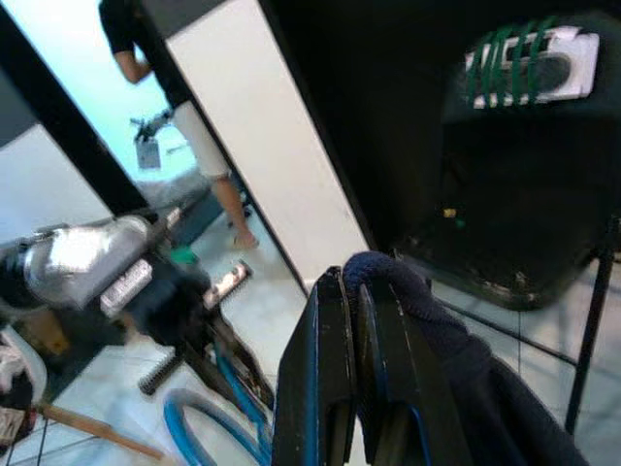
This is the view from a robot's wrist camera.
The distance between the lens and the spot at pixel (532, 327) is 0.91 m.
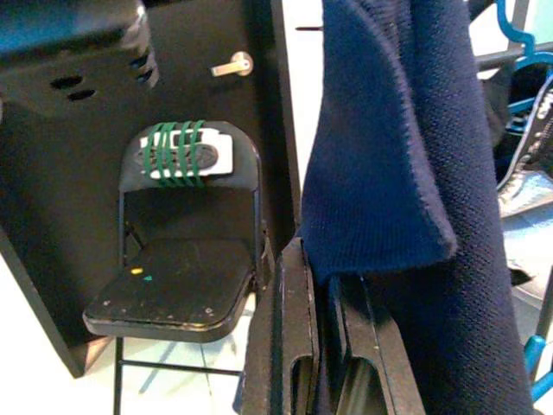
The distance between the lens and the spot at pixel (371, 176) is 0.07 m.
